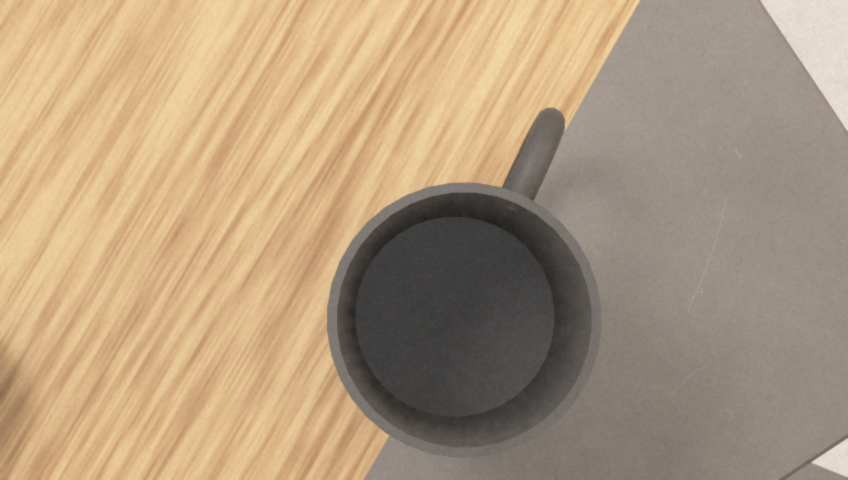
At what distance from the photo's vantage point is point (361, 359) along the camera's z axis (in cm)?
45.1

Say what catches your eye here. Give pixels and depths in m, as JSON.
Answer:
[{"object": "mug", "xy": [467, 311], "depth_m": 0.471}]

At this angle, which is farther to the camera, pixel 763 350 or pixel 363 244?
pixel 763 350

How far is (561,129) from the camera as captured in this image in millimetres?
395

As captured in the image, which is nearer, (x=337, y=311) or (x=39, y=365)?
(x=337, y=311)

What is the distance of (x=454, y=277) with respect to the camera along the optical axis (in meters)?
0.47

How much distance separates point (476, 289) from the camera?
472 mm

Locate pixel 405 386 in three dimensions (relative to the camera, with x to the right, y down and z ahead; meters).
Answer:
(-0.007, 0.056, 0.469)

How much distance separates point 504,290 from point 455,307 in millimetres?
20

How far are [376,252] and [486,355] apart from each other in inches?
2.29

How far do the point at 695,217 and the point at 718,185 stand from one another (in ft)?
0.05

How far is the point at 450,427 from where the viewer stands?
1.397 ft

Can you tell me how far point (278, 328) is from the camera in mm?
475

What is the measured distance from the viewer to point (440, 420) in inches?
17.59

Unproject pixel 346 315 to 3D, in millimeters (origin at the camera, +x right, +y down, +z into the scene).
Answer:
(-26, 25, 414)

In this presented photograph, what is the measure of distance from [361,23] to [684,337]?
17.5cm

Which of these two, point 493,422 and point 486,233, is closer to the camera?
point 493,422

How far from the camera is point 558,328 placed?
0.46 meters
